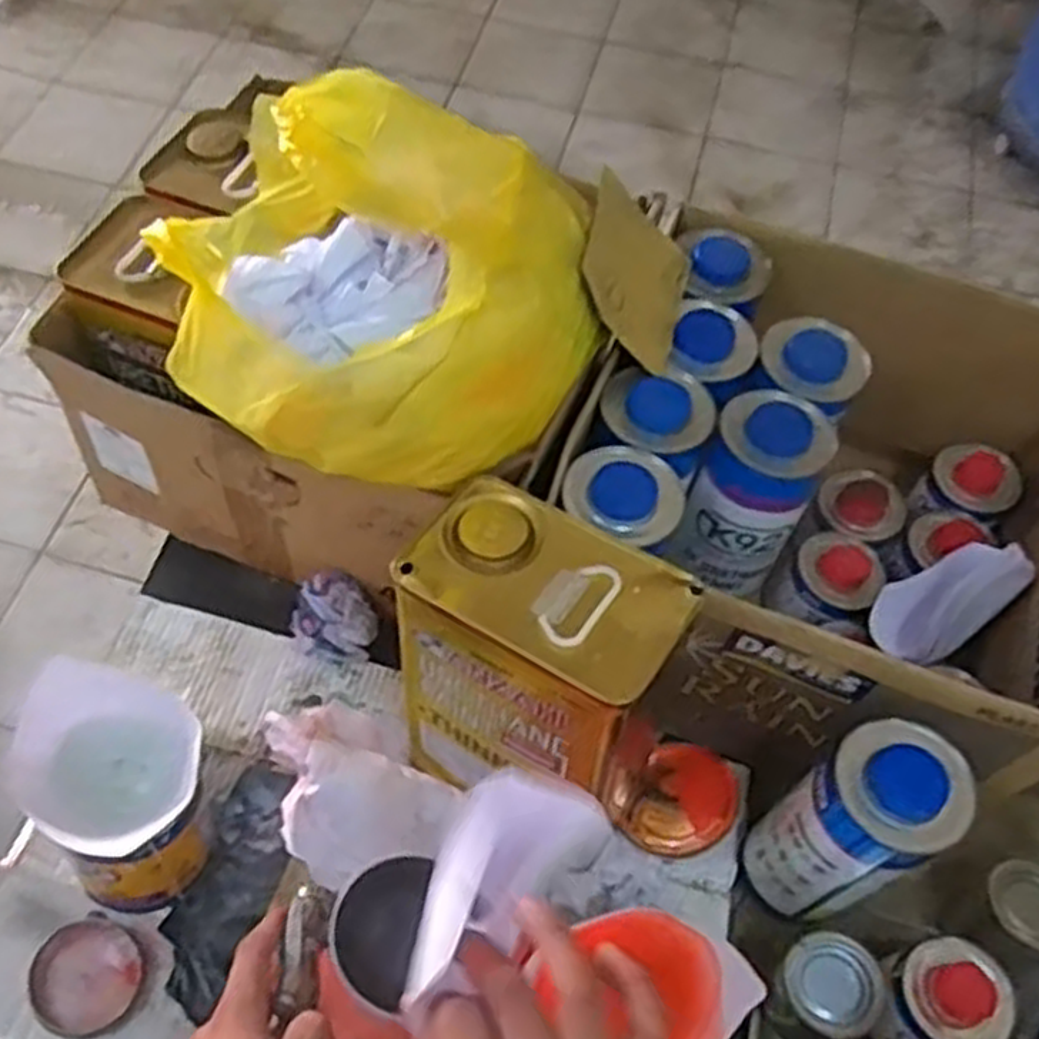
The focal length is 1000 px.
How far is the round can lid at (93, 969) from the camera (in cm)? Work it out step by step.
Opposite edges: (87, 915), (87, 1038)
Physical size ≈ 8.5 cm
Size in pixels = 1038 - 915 = 123 px
Depth = focal length × physical size / size in pixels = 1000 × 8.5 / 123 = 69.1 cm
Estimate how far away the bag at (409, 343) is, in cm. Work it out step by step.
Opposite edges: (142, 235), (589, 235)
Physical size ≈ 30.3 cm
Size in pixels = 589 - 142 = 447 px
Depth = focal length × physical size / size in pixels = 1000 × 30.3 / 447 = 67.8 cm
